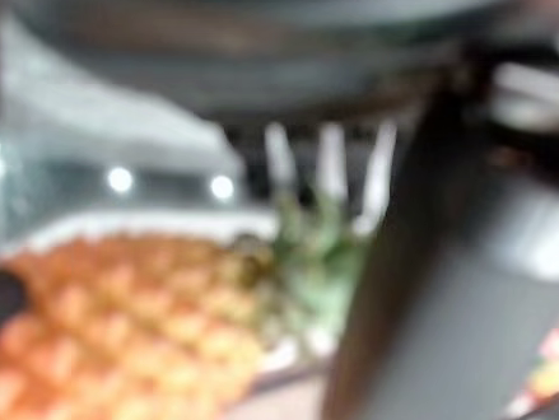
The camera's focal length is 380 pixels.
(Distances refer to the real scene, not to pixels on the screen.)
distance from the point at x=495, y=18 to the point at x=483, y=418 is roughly 13.5 cm
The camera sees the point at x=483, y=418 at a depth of 12.8 cm.
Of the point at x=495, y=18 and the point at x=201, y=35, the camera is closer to the point at x=495, y=18.
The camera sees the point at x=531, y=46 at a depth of 11.5 cm.
